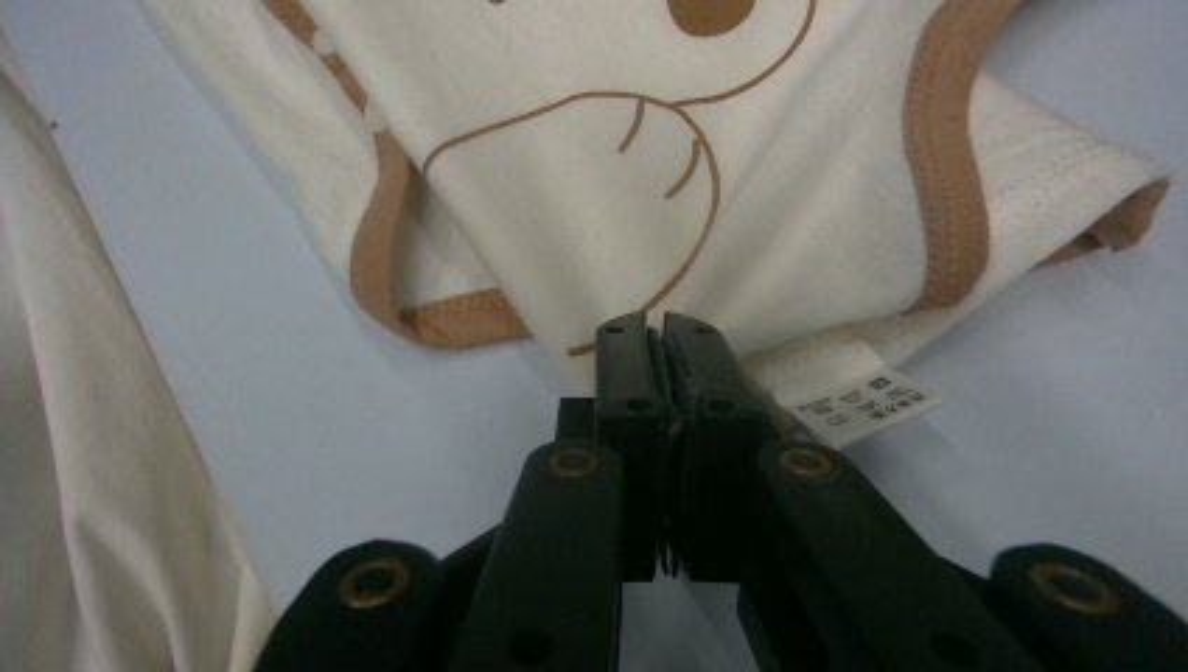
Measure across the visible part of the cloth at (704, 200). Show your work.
Actual size ≈ 16.6 cm
Edge pixels: (298, 200), (1158, 200)
Apparent size = 1158 − 298 = 860 px
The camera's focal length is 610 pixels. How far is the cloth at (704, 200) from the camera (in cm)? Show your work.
Depth = focal length × actual size ÷ apparent size = 610 × 16.6 ÷ 860 = 11.8 cm
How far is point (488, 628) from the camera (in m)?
0.049
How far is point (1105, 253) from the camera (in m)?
0.118
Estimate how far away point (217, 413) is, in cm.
11.7
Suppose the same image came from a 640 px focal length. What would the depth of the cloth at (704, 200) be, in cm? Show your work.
Depth = focal length × actual size ÷ apparent size = 640 × 16.6 ÷ 860 = 12.4 cm
